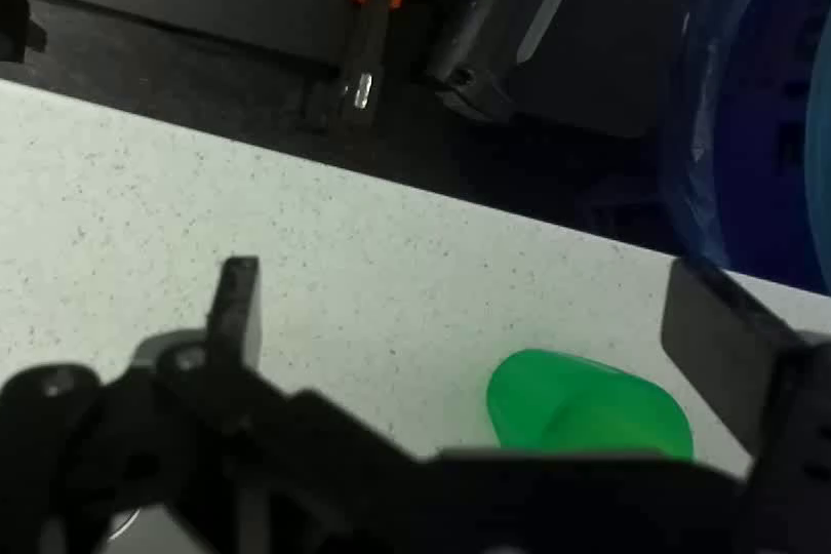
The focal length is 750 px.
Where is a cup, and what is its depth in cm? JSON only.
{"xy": [579, 402], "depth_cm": 31.9}
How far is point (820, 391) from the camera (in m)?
0.101
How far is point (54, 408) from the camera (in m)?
0.102
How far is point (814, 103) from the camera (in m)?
0.513
